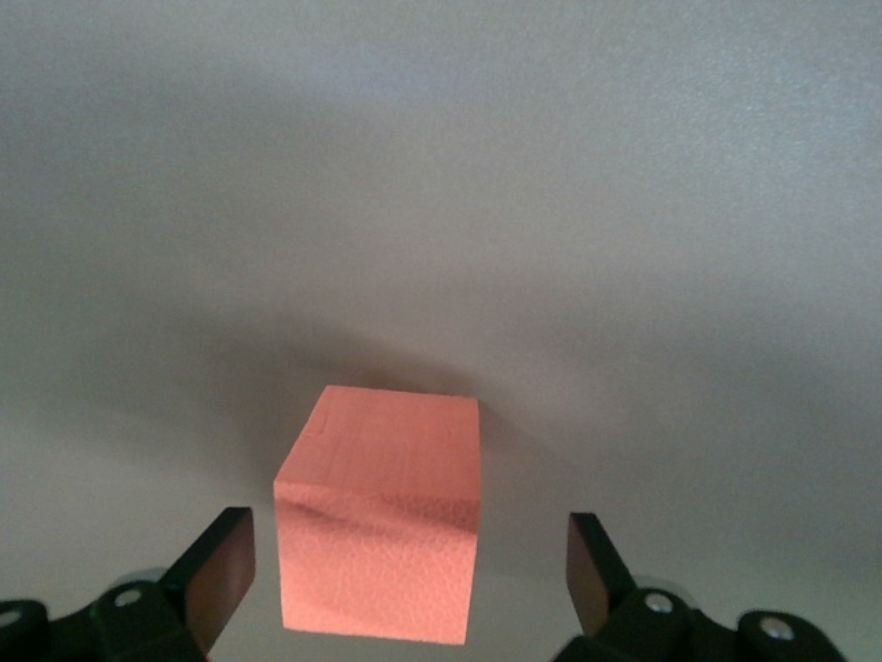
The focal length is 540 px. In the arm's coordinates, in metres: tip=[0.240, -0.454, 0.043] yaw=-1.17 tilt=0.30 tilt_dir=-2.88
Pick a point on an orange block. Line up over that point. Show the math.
Orange block: pixel (379, 515)
Where the gripper would land: (411, 538)
Error right in the image: about -0.006 m
Error up in the image: about 0.021 m
Image right, in the arm's axes = (cos(yaw), sin(yaw)) = (cos(-1.17), sin(-1.17)) = (0.390, -0.921)
Image up, in the arm's axes = (-sin(yaw), cos(yaw)) = (0.921, 0.390)
Move = error right * image right + error up * image up = -0.006 * (0.390, -0.921) + 0.021 * (0.921, 0.390) = (0.017, 0.014) m
Target = tip + move = (0.240, -0.454) + (0.017, 0.014) = (0.257, -0.440) m
Distance to move = sqrt(0.017^2 + 0.014^2) = 0.022 m
Lined up before the move (within 0.02 m)? 0.022 >= 0.02, so no
